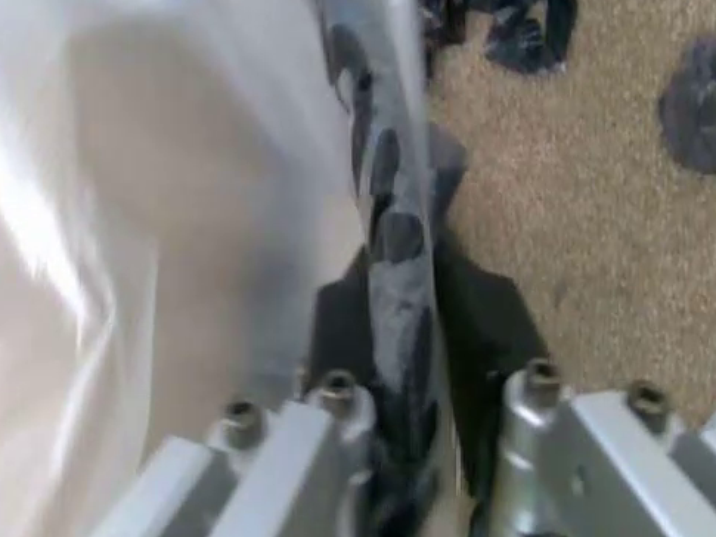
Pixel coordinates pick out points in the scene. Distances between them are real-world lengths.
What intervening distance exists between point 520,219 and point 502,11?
0.115m

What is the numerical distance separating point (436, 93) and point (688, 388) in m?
0.218

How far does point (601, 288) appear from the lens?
29.2 cm

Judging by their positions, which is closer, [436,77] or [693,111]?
[693,111]

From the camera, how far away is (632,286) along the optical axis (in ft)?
0.933

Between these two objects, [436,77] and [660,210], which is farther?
[436,77]

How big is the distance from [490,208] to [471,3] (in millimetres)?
118

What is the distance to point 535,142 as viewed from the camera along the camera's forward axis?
0.322 metres

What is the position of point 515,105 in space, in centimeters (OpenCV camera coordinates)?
(10.9, -8.5, 33.1)

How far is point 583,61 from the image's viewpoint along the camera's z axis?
1.027 feet

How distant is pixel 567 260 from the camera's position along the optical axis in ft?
0.996

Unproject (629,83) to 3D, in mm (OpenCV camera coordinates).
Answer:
(170, -87, 298)

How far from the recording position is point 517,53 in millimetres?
334

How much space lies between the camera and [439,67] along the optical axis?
36.2 centimetres

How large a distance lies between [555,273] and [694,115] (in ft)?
0.338

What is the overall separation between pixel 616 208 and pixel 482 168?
0.088m

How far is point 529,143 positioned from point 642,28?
3.29 inches

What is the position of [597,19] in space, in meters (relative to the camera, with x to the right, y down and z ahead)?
(0.156, -0.122, 0.312)

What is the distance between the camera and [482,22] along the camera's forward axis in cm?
34.8

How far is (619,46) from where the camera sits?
30.4cm
